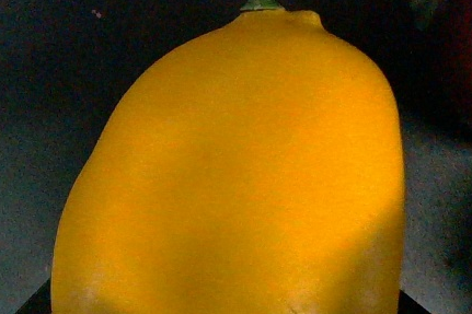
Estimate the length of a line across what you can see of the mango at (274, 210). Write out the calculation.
Physical size ~ 5.6 cm
Edge pixels: (64, 210), (404, 210)
Size in pixels = 404 - 64 = 340 px
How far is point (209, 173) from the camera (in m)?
0.065
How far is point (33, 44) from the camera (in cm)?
11.3
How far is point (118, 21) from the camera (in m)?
0.110
